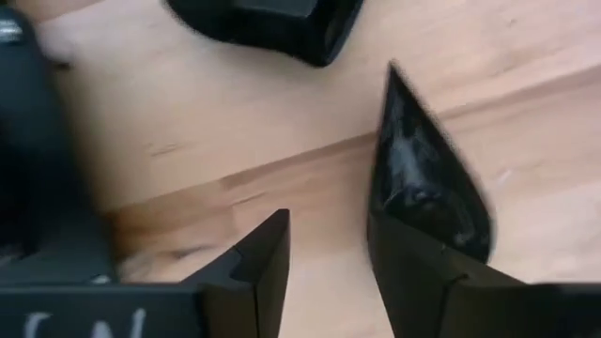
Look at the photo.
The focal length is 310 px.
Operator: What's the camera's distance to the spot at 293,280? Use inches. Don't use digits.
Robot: six inches
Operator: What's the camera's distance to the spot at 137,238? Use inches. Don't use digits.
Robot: six inches
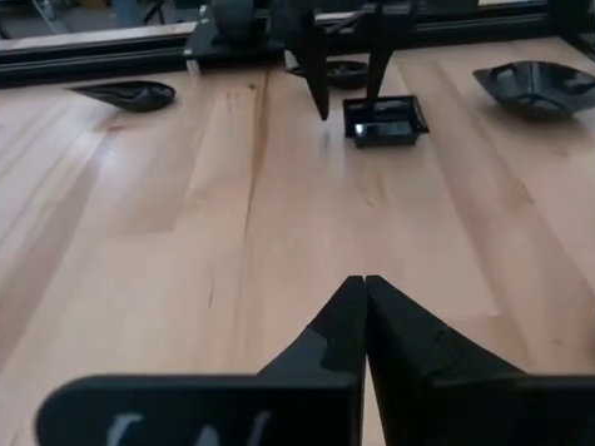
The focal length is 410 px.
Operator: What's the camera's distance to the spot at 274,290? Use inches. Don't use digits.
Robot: nine inches
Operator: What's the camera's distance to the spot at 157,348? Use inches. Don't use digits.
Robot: eight inches
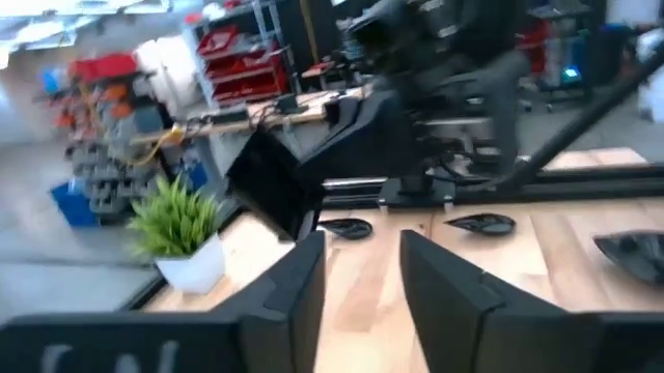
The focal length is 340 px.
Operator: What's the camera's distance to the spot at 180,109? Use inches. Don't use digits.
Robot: one hundred eighty-seven inches
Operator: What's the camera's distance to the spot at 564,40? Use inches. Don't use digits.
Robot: one hundred thirty-two inches
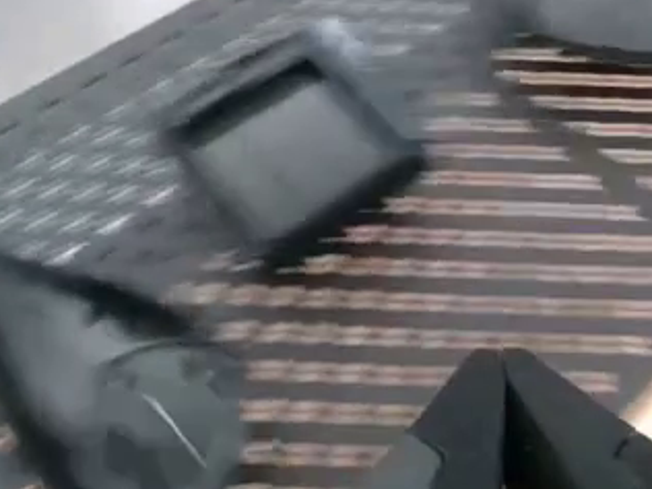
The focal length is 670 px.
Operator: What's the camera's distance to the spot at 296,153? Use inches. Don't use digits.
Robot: eight inches
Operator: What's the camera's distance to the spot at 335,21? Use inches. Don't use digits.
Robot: ten inches
